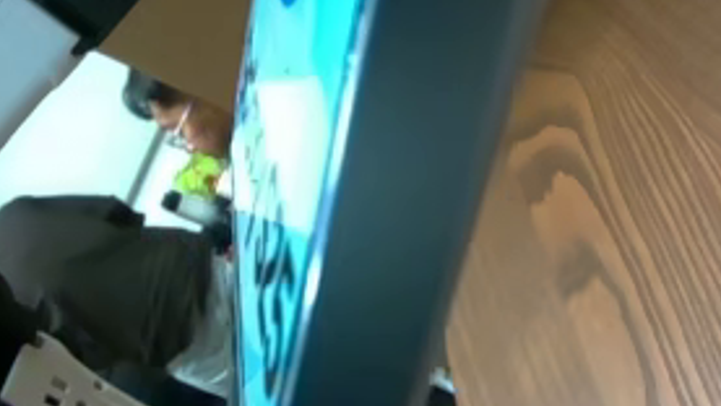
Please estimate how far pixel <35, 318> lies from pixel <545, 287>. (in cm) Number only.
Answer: 40.4
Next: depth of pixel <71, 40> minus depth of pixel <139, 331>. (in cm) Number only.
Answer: -183.1
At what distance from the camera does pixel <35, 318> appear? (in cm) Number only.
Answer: 38.4
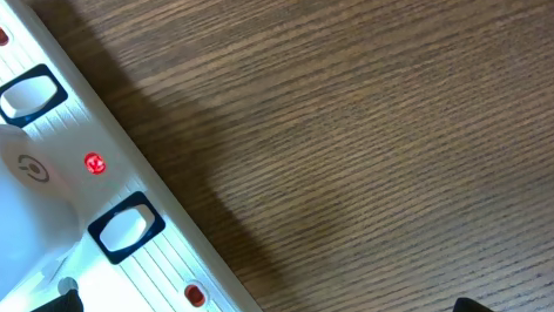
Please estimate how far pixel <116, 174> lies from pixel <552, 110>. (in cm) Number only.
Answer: 14.8
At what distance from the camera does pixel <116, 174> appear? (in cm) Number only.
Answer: 12.2
